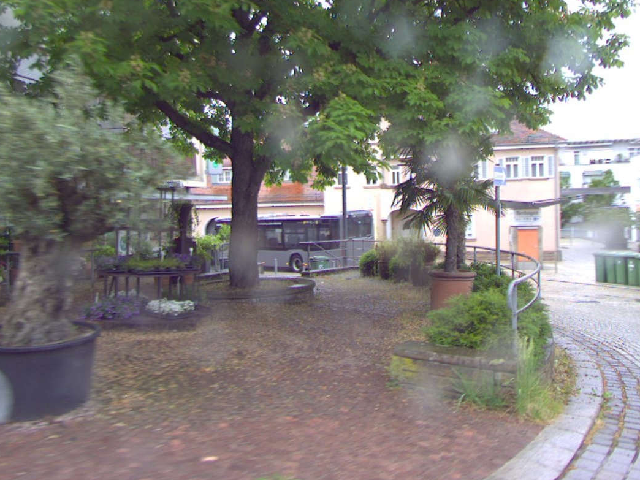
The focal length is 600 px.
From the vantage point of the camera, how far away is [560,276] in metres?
22.8

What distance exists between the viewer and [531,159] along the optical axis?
38859 mm

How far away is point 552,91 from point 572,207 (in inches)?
2947

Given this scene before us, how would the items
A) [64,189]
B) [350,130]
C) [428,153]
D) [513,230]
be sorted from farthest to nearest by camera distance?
[513,230]
[428,153]
[350,130]
[64,189]

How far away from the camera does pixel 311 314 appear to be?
8.54m

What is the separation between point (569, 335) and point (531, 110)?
5446 millimetres

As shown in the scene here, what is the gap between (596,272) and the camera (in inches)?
877

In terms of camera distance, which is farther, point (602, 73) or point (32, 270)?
point (602, 73)

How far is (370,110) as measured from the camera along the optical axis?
6.95m

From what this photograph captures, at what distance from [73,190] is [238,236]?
6177 mm

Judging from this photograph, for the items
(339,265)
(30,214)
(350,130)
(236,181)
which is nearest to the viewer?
(30,214)

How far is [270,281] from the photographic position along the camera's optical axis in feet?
33.3

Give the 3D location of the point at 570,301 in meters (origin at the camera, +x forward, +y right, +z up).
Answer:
(14.73, 6.03, -1.43)

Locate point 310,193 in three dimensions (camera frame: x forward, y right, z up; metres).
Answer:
(45.02, -0.73, 3.38)

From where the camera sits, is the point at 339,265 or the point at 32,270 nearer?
the point at 32,270

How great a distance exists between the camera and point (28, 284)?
4.48 meters

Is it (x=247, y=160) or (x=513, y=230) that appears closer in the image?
(x=247, y=160)

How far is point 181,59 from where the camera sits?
23.2 feet

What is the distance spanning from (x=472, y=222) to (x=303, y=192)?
1278 centimetres

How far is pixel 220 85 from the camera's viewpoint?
785cm

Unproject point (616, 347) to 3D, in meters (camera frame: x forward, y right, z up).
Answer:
(8.73, 4.22, -1.47)

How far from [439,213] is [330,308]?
3.54 meters

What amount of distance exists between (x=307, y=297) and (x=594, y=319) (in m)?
5.56
